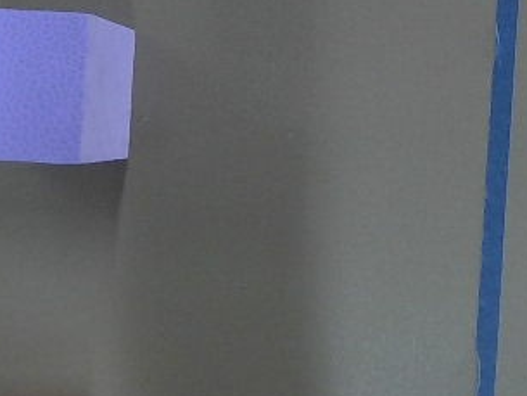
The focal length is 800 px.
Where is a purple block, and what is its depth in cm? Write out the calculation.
Pixel: (35, 83)
Opposite edges: (30, 162), (38, 11)
Span in the image = √((38 − 30)² + (162 − 11)²) = 151 px
True span ≈ 6.0 cm
Depth = focal length × true span / span in the image = 800 × 6.0 / 151 = 31.8 cm
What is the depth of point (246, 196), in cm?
37.4
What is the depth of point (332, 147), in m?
0.374
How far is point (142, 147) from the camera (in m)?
0.377
